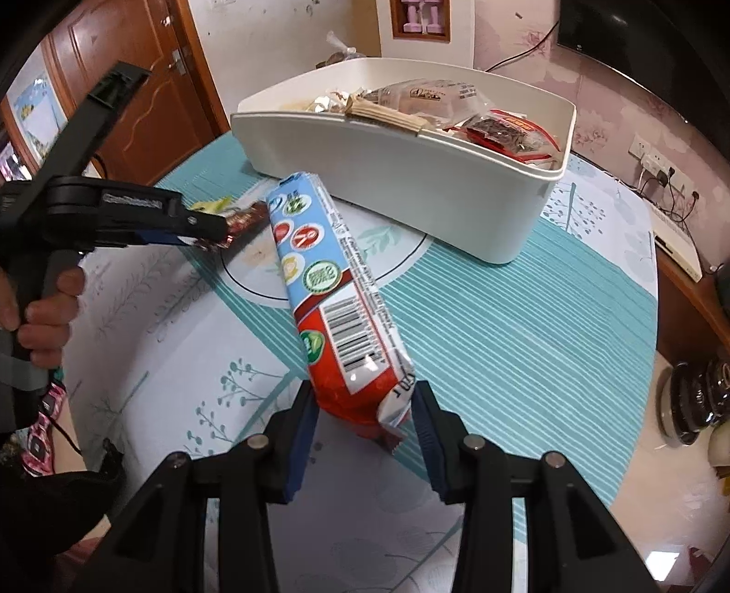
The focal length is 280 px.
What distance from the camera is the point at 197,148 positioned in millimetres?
1602

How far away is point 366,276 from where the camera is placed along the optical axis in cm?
12.0

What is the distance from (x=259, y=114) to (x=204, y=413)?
239 mm

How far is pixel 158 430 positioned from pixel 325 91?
424mm

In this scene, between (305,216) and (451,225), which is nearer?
(305,216)

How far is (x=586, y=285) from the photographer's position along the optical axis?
17.0 cm

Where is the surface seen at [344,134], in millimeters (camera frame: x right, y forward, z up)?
(-13, 166, 108)

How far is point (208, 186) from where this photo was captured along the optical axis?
30.2cm

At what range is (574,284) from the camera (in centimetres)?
17.2

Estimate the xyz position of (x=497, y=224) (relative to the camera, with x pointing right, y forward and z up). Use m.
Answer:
(0.079, 0.152, 0.044)

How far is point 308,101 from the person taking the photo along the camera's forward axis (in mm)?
304

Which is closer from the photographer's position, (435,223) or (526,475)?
(526,475)

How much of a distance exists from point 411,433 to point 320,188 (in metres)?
0.146

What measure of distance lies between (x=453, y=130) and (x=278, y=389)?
0.230m

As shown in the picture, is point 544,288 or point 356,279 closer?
point 356,279

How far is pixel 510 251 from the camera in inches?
6.62

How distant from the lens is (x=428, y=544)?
9.9cm
